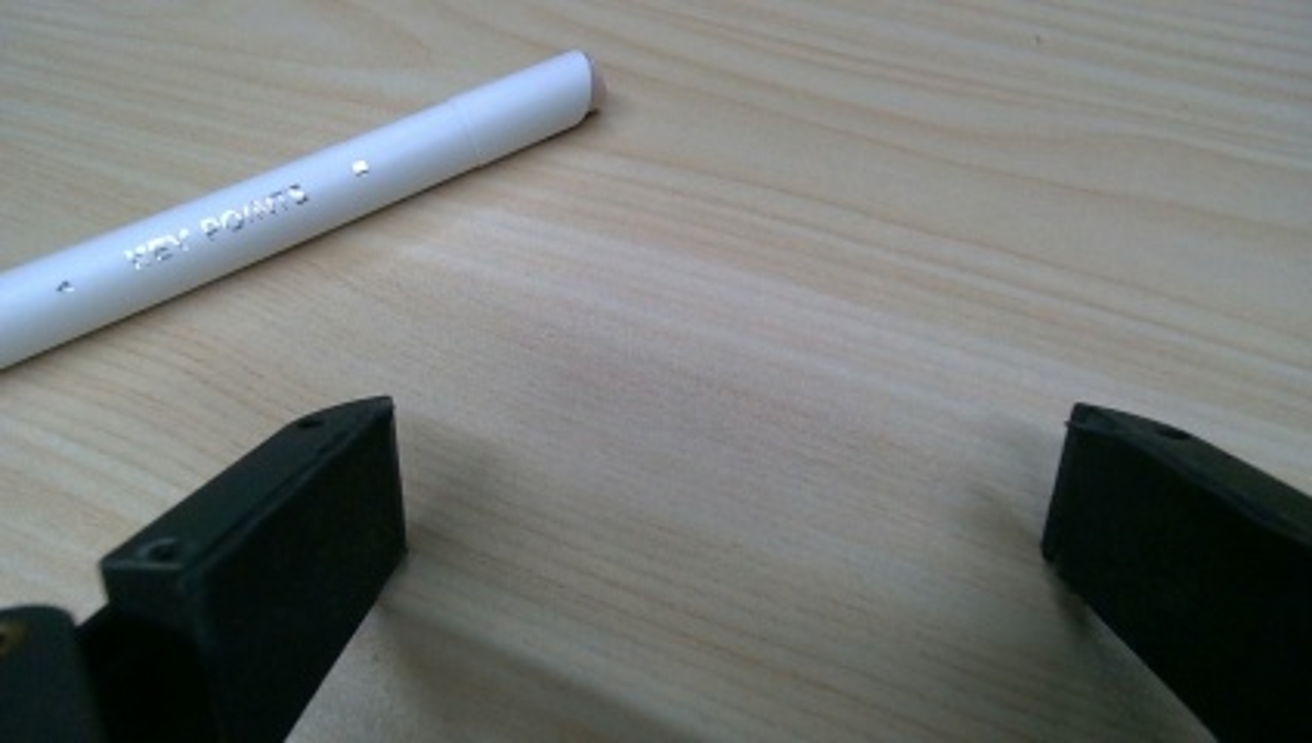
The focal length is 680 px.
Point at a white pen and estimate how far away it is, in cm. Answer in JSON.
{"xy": [128, 270], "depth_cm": 10.7}
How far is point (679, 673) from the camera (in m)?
0.09
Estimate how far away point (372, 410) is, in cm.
7.4
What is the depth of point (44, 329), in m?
0.11
